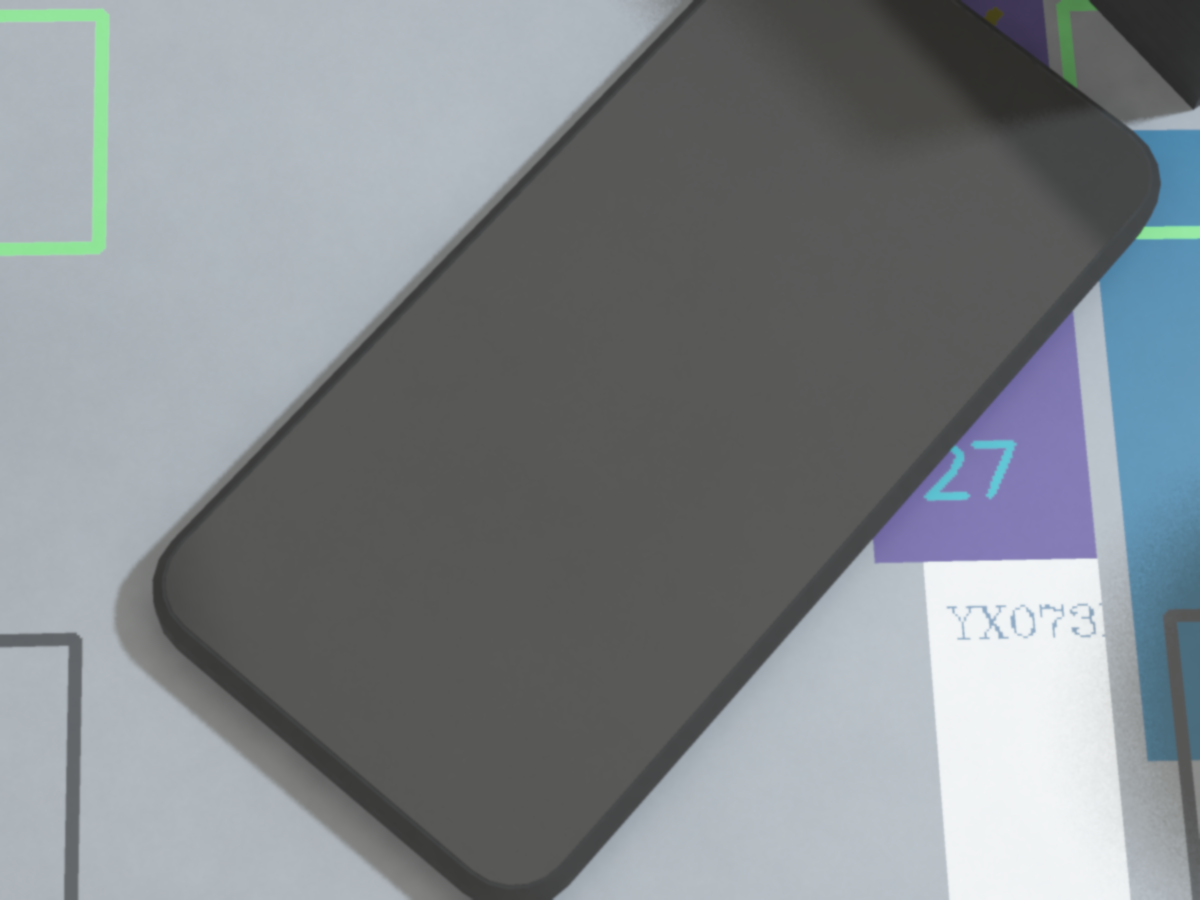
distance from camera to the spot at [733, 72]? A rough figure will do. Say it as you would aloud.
Five hundred three millimetres.
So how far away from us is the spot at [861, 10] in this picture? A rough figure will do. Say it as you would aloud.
Five hundred eight millimetres.
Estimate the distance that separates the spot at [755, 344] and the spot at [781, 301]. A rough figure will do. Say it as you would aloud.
Eight millimetres.
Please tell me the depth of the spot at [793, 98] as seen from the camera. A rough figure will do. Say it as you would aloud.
Five hundred two millimetres.
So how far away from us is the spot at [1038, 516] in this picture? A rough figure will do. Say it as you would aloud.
Four hundred eighty-nine millimetres.
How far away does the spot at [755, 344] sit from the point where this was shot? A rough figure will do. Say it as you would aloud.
Four hundred eighty-seven millimetres.
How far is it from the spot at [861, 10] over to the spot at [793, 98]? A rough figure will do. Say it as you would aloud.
Eighteen millimetres.
